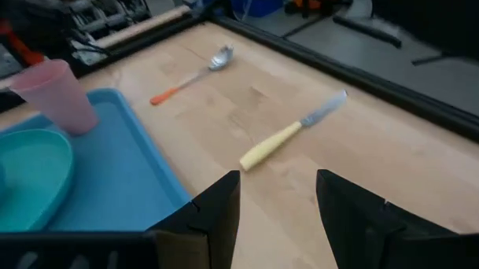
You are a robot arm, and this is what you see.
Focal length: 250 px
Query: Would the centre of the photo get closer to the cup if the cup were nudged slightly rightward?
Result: Yes
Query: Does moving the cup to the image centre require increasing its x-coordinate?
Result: Yes
